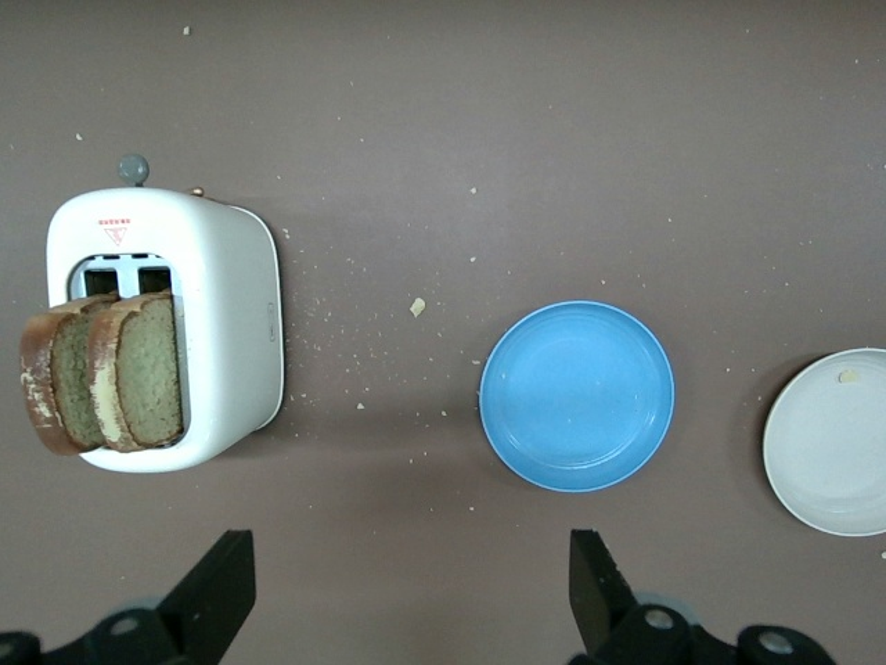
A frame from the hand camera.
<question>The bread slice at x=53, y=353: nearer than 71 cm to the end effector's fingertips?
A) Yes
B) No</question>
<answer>A) Yes</answer>
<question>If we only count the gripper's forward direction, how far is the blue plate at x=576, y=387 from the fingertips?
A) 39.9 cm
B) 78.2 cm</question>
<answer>A) 39.9 cm</answer>
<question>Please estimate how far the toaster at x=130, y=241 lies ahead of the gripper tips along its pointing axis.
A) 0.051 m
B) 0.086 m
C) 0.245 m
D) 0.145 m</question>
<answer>C) 0.245 m</answer>
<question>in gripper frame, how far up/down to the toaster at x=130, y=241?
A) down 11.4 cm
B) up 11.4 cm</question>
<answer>B) up 11.4 cm</answer>
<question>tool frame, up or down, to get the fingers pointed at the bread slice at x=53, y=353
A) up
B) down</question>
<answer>A) up</answer>
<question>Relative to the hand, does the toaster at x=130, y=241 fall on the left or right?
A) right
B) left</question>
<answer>B) left</answer>
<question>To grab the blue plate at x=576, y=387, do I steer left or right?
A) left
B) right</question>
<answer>B) right</answer>
